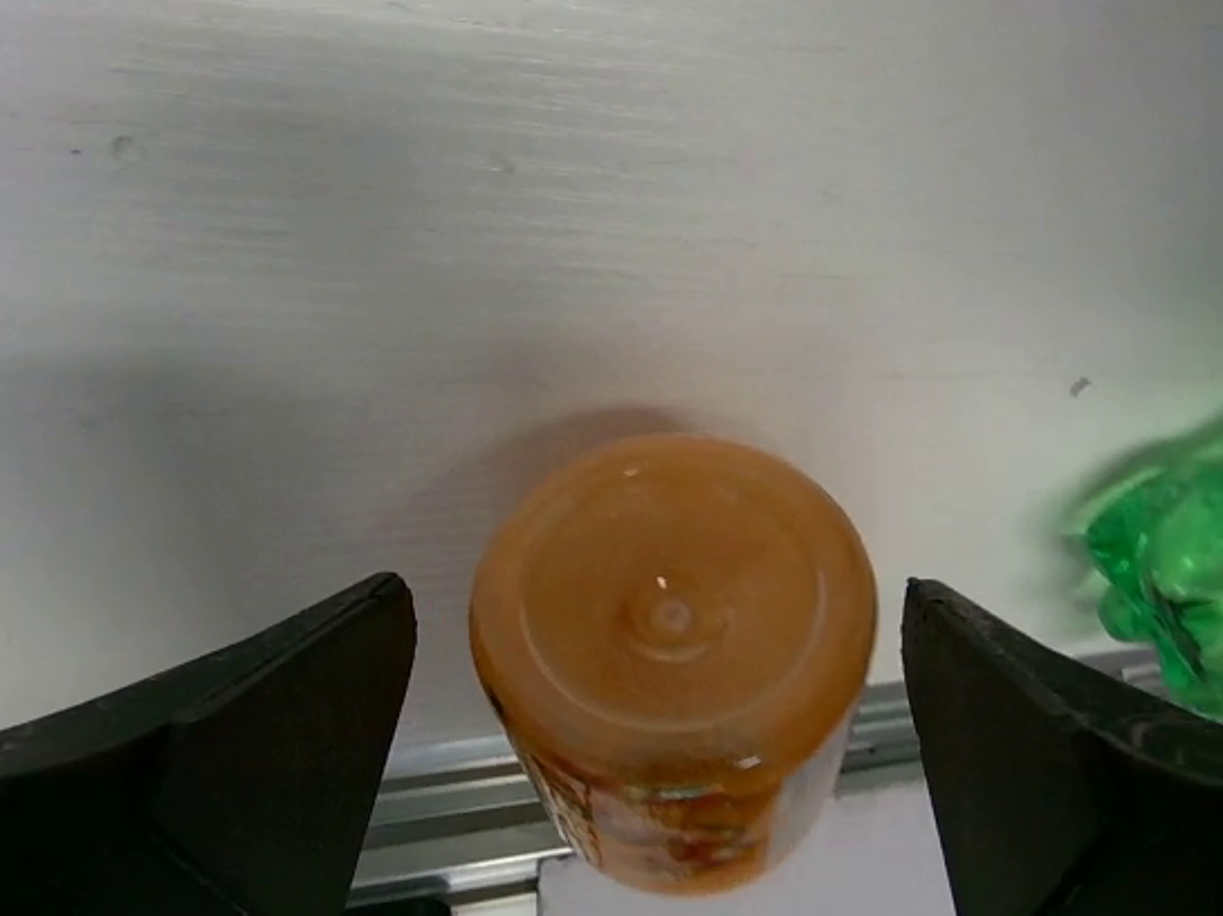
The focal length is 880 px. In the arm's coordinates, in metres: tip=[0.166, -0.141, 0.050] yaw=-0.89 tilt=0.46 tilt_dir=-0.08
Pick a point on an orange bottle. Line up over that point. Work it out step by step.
Orange bottle: pixel (674, 625)
Where the gripper would land: (653, 597)
Gap right in the picture ≈ -0.001 m
Gap up in the picture ≈ 0.005 m (measured in the arm's xy plane; from this camera angle, the point appears below the landing spot)
Picture right, in the arm's axes = (cos(yaw), sin(yaw)) = (cos(-0.89), sin(-0.89)) = (0.629, -0.777)
Picture up, in the arm's axes = (-sin(yaw), cos(yaw)) = (0.777, 0.629)
Move = gap right × picture right + gap up × picture up = -0.001 × (0.629, -0.777) + 0.005 × (0.777, 0.629) = (0.003, 0.004) m
Target = tip + move = (0.166, -0.141) + (0.003, 0.004) = (0.169, -0.137) m
Distance to move = √(0.003² + 0.004²) = 0.005 m
Lined up before the move (within 0.02 m)? 0.005 < 0.02, so yes
